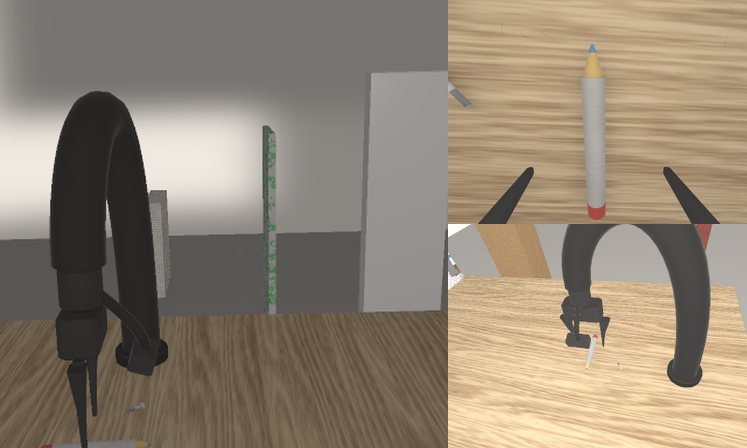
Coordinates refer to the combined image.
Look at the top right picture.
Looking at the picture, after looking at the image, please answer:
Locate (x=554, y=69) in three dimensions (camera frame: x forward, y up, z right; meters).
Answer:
(0.116, 0.030, -0.030)

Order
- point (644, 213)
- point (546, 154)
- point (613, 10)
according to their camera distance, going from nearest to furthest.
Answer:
point (613, 10) < point (546, 154) < point (644, 213)

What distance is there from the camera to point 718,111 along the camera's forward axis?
12.8 cm

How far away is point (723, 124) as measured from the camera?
0.13 metres

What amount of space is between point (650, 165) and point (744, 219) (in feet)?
0.40

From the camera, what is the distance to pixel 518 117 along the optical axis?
12.6 cm

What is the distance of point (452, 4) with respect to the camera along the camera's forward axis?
102 millimetres

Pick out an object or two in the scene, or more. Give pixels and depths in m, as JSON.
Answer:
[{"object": "marker", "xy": [594, 134], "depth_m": 0.114}, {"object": "bolt", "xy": [458, 96], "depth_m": 0.113}]

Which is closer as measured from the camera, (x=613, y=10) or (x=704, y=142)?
(x=613, y=10)

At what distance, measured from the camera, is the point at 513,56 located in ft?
0.37

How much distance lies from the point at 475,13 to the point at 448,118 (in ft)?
0.26

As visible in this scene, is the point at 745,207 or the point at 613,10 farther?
the point at 745,207

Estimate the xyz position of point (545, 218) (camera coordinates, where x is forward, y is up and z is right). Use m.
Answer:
(0.159, -0.103, -0.050)

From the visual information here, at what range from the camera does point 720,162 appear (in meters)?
0.14

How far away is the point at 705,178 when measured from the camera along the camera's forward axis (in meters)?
0.15

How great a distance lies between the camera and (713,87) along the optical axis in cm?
12.2

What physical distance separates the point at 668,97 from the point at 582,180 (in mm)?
101

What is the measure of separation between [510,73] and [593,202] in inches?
4.66
